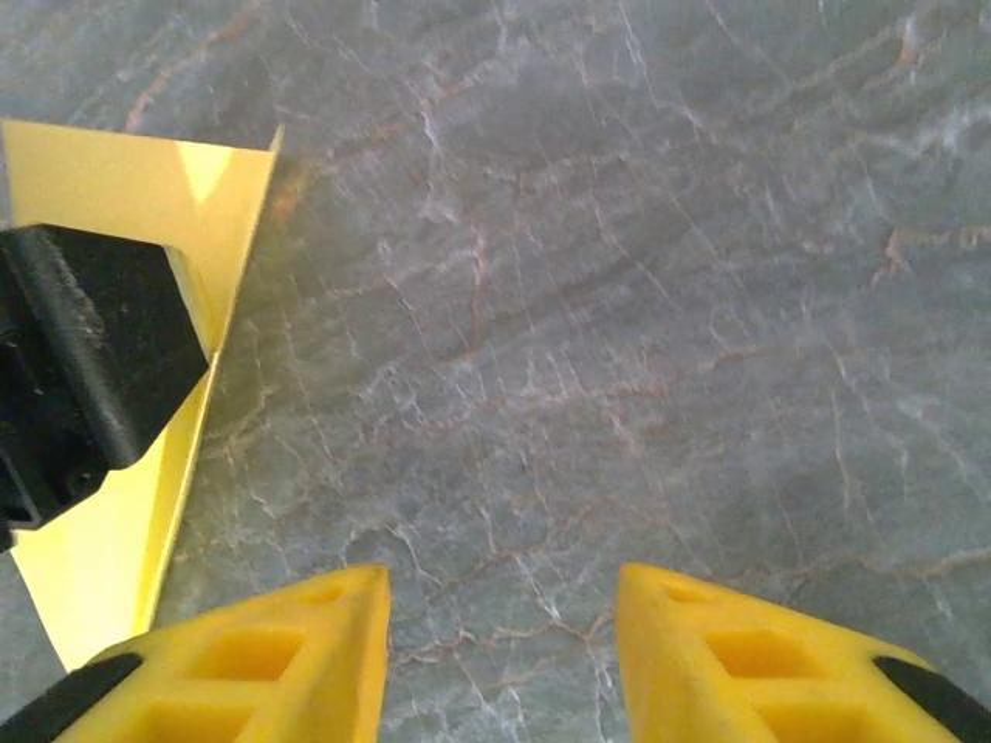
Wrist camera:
* **the yellow paper sheet at <191, 197> left/right from fingers (millimetres):** 116 left
* **hand-cam up/down offset from the gripper axis to the yellow paper sheet at <191, 197> (millimetres):** 31 up
